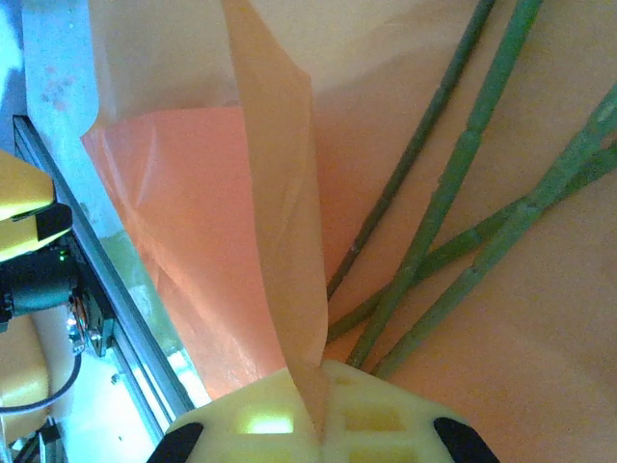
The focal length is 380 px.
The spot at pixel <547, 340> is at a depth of 3.9 inches.
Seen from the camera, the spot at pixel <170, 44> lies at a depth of 8.2 inches.
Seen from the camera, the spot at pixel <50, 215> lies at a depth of 9.5 inches.
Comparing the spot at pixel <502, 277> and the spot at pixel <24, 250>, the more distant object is the spot at pixel <24, 250>.
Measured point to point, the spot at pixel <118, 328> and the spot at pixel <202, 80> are 11.0 inches apart.
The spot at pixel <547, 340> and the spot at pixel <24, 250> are 11.0 inches apart.
